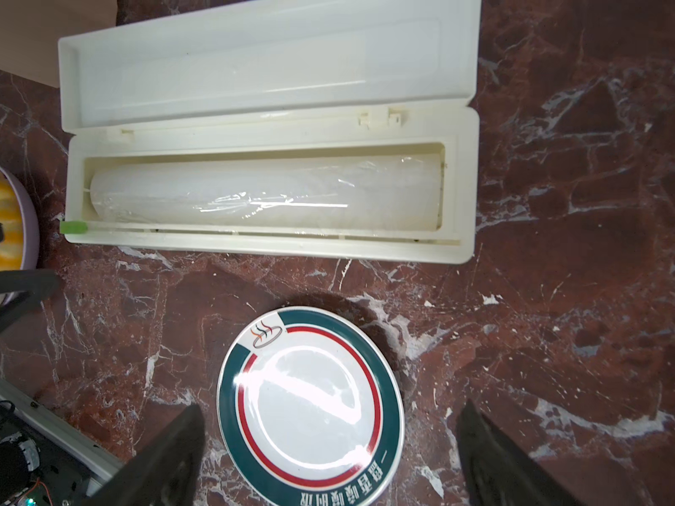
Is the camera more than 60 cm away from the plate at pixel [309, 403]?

Nope

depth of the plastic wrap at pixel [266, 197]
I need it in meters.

Approximately 0.214 m

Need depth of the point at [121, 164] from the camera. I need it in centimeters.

Approximately 24.7 cm

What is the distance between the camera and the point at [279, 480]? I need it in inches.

Approximately 10.8 in

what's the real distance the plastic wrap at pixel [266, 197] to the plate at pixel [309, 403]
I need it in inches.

Approximately 7.4 in

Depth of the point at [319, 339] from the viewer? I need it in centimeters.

Approximately 27.1 cm

